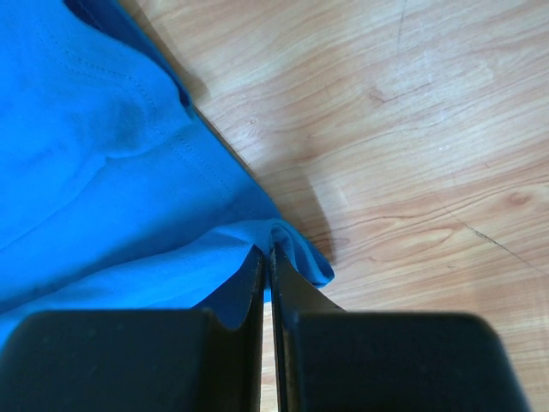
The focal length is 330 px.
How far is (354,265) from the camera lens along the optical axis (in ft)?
0.618

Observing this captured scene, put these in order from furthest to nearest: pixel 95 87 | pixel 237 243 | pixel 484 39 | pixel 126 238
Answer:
pixel 126 238 > pixel 237 243 > pixel 95 87 > pixel 484 39

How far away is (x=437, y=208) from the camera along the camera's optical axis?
0.524ft

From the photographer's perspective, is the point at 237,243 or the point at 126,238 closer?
the point at 237,243

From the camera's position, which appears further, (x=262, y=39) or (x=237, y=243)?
(x=237, y=243)

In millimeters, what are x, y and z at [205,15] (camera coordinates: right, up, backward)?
(-25, 73, -127)

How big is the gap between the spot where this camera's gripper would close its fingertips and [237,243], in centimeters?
3.1

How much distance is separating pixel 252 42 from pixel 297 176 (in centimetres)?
6.2

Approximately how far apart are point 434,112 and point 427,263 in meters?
0.085

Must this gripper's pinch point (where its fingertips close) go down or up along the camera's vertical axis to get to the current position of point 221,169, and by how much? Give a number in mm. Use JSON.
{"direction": "up", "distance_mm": 38}

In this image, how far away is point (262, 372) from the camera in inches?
3.10

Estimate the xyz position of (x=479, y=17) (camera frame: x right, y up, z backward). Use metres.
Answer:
(0.073, 0.065, -0.115)

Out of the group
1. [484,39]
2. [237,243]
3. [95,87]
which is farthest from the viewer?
[237,243]

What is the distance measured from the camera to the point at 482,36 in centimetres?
11.8

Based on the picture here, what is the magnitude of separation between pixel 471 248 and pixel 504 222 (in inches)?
0.80

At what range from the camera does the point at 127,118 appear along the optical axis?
146 millimetres

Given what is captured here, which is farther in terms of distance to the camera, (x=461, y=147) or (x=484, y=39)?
(x=461, y=147)

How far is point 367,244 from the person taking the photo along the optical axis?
7.03 inches

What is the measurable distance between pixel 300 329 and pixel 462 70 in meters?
0.132

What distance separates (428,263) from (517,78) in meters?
0.098

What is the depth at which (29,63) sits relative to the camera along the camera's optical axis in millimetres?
138

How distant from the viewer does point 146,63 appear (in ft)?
0.431

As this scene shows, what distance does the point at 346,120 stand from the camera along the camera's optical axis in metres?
0.143

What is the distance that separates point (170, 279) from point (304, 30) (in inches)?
6.00

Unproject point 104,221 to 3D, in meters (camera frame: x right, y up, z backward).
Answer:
(-0.099, -0.010, -0.197)

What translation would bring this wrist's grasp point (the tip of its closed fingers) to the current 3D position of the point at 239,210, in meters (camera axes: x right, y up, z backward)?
(-0.015, 0.017, -0.028)

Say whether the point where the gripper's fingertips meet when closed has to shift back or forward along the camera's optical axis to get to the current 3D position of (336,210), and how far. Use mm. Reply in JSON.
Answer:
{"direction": "forward", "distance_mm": 20}
